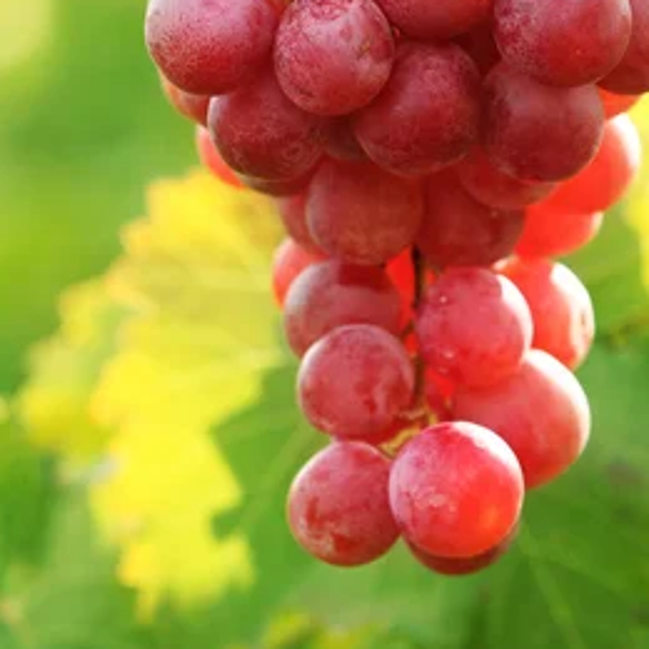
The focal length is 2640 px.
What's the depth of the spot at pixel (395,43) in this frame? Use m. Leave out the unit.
0.449
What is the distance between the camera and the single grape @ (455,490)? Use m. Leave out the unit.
0.444
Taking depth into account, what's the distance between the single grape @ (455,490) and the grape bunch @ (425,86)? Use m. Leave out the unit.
0.068
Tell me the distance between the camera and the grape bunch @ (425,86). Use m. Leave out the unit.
0.442
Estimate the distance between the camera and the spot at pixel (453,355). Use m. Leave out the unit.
0.469
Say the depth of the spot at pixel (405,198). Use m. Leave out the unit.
0.468
